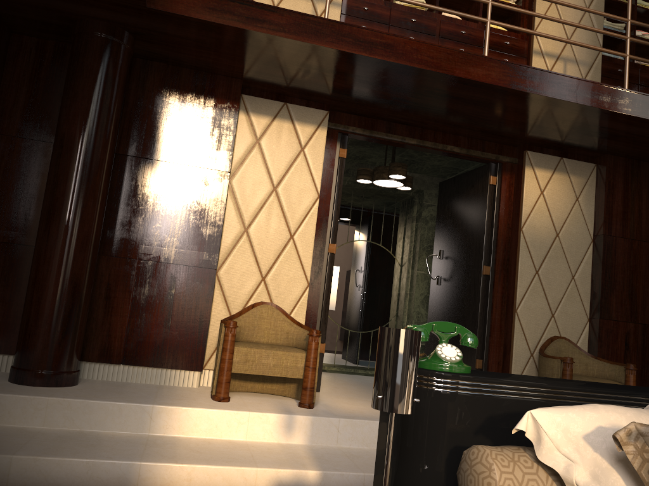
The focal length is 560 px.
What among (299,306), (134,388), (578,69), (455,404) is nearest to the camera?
(455,404)

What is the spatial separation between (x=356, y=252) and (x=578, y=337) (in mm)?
2331

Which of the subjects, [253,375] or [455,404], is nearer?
[455,404]

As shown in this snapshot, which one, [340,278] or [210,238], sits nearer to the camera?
[210,238]

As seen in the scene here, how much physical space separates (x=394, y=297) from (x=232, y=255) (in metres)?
2.65

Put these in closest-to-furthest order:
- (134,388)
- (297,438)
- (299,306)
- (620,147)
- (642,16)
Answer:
(297,438) → (134,388) → (299,306) → (620,147) → (642,16)

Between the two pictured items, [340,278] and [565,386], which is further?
[340,278]

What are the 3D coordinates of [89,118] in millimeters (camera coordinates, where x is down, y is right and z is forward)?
(-658, -1237, 2953)

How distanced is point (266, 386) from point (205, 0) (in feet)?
7.19

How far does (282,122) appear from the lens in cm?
369

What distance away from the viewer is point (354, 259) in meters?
5.72

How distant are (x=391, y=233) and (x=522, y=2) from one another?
2.46 metres

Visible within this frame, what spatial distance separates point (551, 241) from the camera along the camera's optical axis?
13.4 ft

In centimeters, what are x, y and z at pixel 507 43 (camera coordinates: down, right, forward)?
(-150, 138, 424)

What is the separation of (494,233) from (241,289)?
1.91m

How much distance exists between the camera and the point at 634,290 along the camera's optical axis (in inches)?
161

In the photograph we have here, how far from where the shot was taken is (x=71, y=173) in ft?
9.52

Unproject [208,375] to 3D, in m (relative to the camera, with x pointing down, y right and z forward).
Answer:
(0.81, -0.71, 3.43)

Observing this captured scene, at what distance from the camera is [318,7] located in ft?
12.6

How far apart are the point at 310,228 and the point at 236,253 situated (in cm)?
51

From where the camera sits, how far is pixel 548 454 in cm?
121

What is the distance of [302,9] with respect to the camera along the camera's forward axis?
381 centimetres

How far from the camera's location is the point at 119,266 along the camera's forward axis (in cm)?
327
